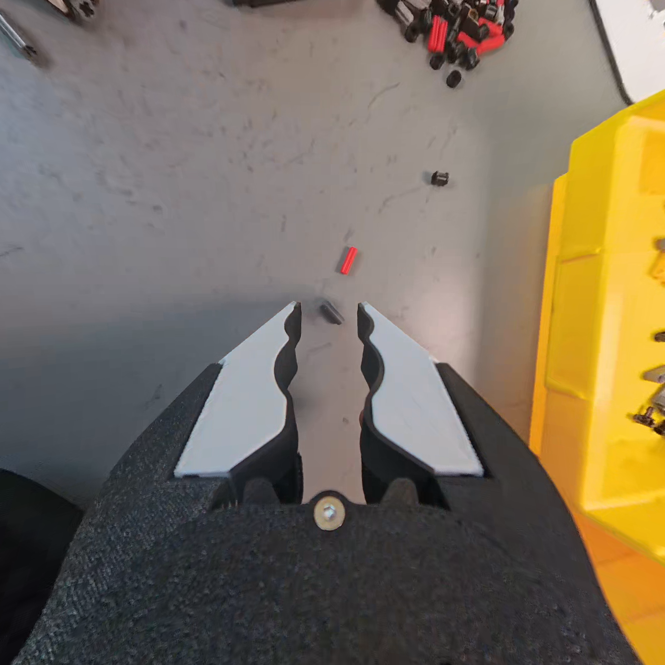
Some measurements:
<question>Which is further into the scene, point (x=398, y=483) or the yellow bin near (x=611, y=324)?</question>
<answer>Farther: the yellow bin near (x=611, y=324)</answer>
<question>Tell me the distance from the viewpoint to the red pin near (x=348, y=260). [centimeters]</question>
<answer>It's roughly 16.0 cm from the lens.</answer>
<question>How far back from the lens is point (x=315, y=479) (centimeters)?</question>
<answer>That's 17.4 cm.</answer>
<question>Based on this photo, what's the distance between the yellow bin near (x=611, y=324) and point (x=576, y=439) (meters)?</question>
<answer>I'd say 0.063 m.</answer>
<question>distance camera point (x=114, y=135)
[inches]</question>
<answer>Looks like 5.4 in.</answer>
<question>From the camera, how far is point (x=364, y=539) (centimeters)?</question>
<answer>It's roughly 4.8 cm from the lens.</answer>
